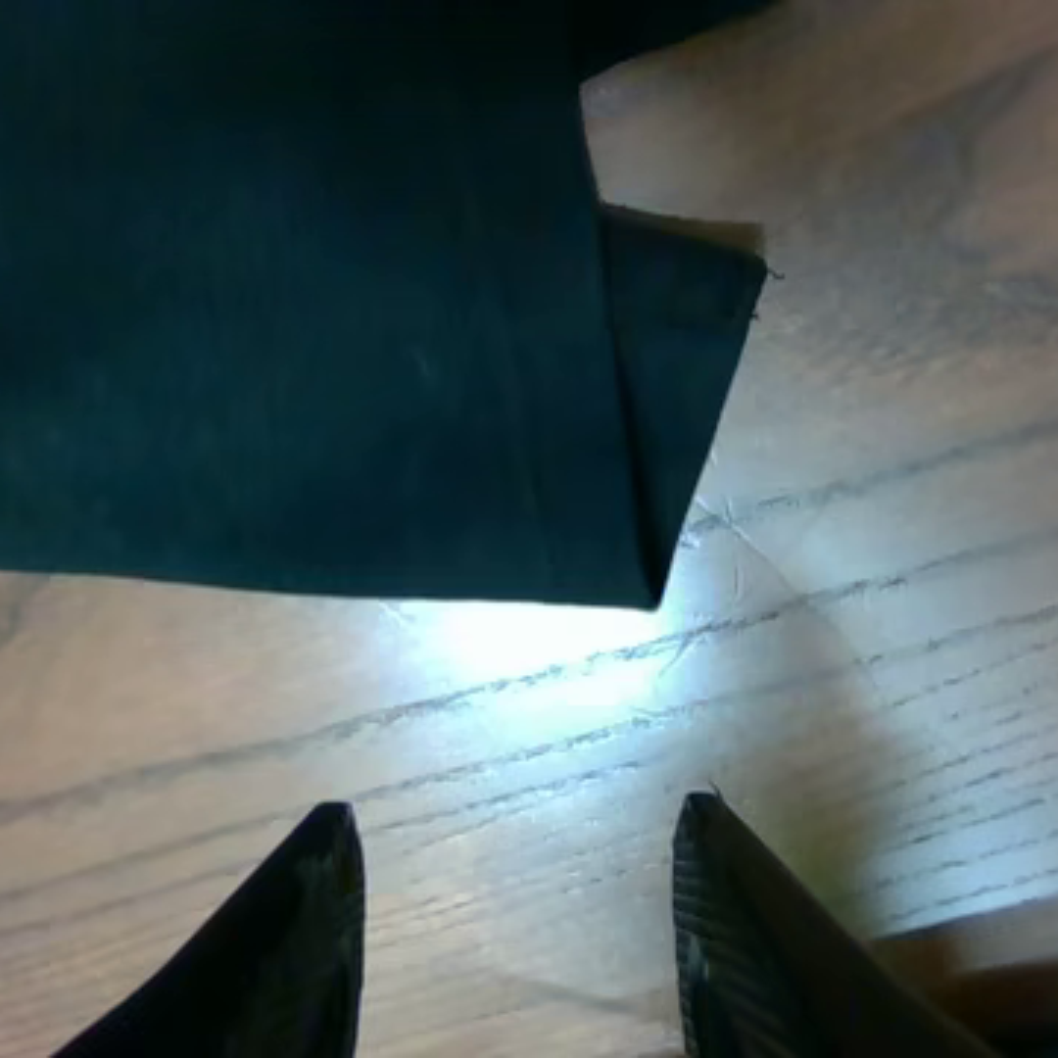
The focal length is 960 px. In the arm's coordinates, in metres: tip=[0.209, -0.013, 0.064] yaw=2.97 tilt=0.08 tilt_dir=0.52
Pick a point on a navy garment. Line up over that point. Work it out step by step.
Navy garment: pixel (145, 289)
Going straight down, the gripper lands at: (540, 522)
Offset right in the picture ≈ -0.062 m
Offset up in the picture ≈ 0.038 m
Picture right, in the arm's axes = (cos(yaw), sin(yaw)) = (cos(2.97), sin(2.97)) = (-0.985, 0.171)
Picture up, in the arm's axes = (-sin(yaw), cos(yaw)) = (-0.171, -0.985)
Move = offset right · picture right + offset up · picture up = -0.062 · (-0.985, 0.171) + 0.038 · (-0.171, -0.985) = (0.055, -0.048) m
New position = tip + move = (0.209, -0.013) + (0.055, -0.048) = (0.264, -0.061) m
Length of the move = √(0.055² + (-0.048)²) = 0.073 m
Lined up already (within 0.02 m)? 0.073 ≥ 0.02, so no
